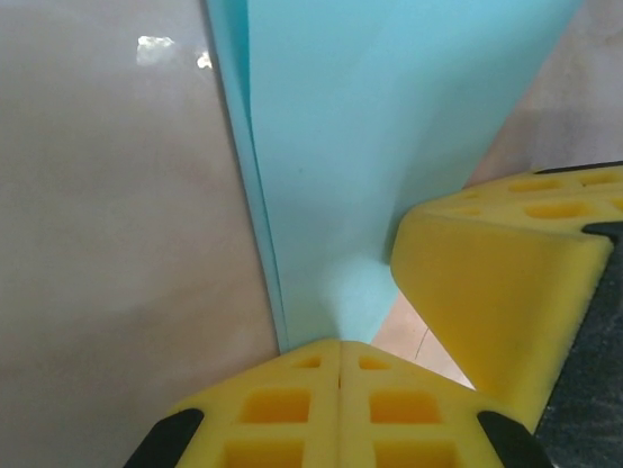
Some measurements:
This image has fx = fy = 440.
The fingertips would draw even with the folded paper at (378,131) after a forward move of 10 millimeters.
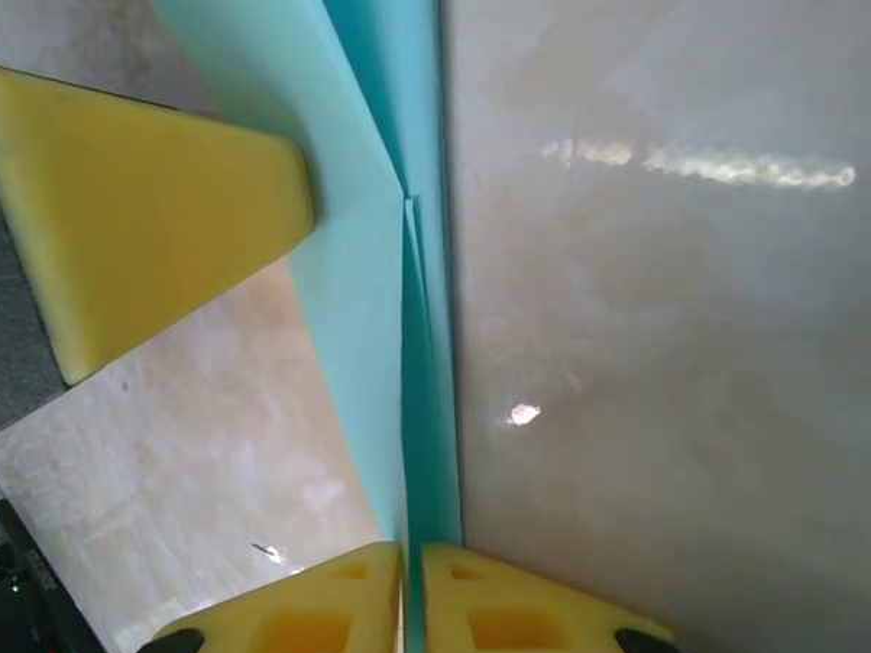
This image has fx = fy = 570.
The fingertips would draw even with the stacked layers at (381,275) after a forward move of 10 millimeters.
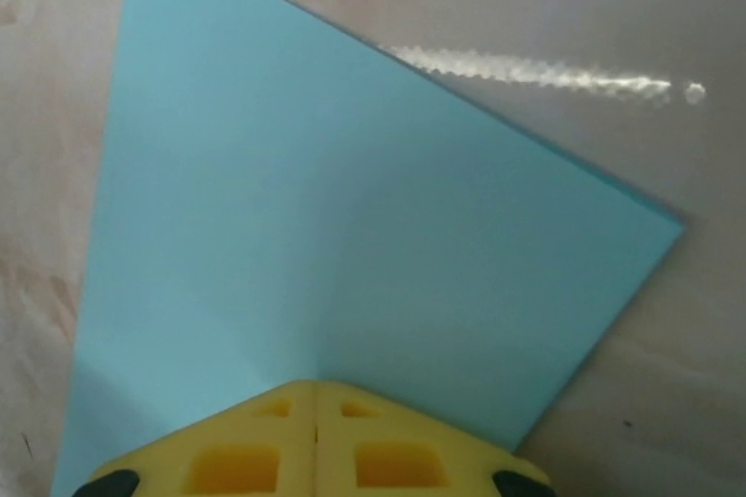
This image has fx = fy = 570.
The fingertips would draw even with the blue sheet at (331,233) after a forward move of 5 millimeters.
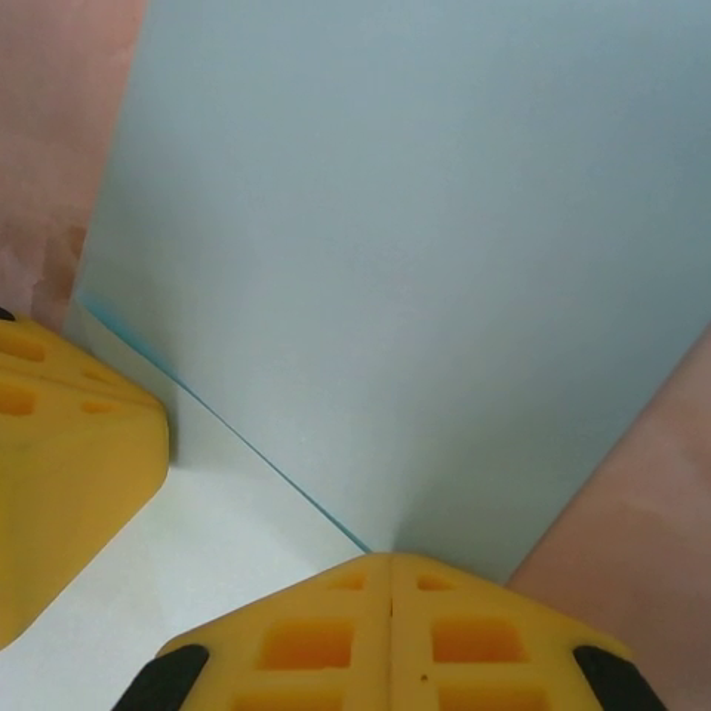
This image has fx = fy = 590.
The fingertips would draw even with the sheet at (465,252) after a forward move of 8 millimeters.
